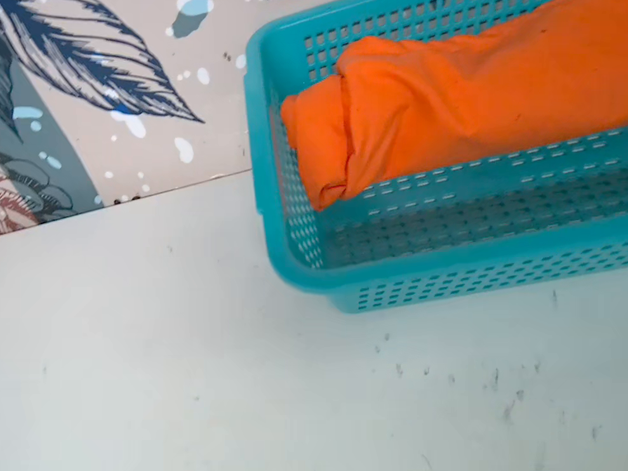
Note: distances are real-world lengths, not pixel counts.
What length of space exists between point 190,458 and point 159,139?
0.965 ft

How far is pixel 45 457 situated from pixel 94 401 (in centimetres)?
5.2

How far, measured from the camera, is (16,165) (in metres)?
0.406

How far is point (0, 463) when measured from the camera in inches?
11.05

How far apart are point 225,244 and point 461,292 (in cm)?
19.6

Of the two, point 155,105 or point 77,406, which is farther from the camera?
point 155,105

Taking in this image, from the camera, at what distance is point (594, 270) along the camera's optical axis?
34.3 centimetres

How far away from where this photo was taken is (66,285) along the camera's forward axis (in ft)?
1.224

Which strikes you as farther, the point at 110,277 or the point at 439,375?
the point at 110,277

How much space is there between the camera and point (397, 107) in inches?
13.91

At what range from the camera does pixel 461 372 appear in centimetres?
31.5

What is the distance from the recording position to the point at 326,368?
0.319 metres

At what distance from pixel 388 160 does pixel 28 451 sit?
36.4cm

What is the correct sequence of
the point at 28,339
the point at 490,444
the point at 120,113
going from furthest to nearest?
1. the point at 120,113
2. the point at 28,339
3. the point at 490,444

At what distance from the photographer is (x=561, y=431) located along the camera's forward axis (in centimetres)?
29.3

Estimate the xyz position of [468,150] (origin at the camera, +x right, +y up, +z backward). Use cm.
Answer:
(11.5, 6.0, -37.4)

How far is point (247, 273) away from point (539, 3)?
313 mm

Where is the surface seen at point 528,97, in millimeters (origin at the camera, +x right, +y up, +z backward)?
(149, 91, -359)

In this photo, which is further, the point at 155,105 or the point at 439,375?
the point at 155,105

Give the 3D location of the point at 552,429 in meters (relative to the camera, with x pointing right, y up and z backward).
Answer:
(0.143, -0.114, -0.294)

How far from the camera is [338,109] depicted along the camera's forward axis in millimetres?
358

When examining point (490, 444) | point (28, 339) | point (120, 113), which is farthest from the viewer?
point (120, 113)

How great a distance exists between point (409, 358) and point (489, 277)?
74 mm
